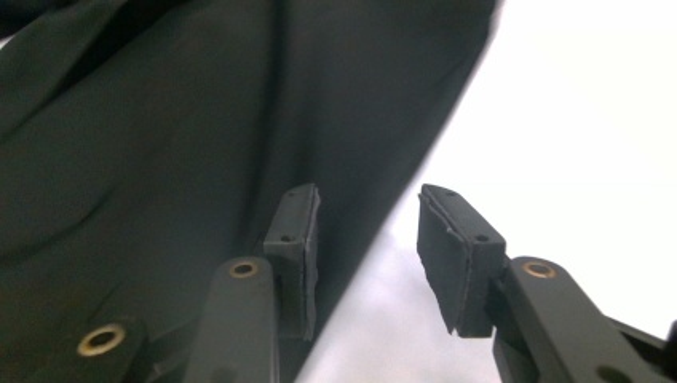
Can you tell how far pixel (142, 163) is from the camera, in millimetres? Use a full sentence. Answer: Pixel (142, 163) lies at roughly 167 millimetres from the camera.
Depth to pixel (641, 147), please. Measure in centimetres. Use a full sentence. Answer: From the lens, pixel (641, 147) is about 15.3 centimetres away.
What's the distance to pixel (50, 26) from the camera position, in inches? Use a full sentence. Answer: Pixel (50, 26) is at a depth of 8.3 inches.
